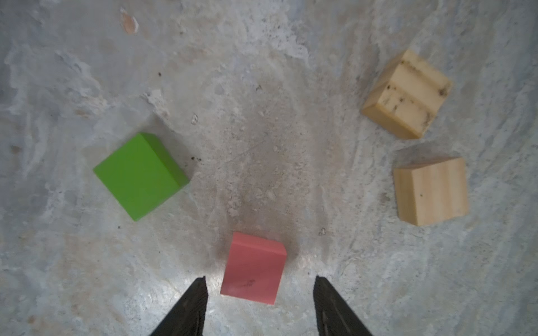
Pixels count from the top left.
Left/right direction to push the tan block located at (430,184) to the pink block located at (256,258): left.
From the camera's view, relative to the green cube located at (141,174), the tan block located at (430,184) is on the right.
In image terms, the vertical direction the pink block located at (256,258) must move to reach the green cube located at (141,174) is up.
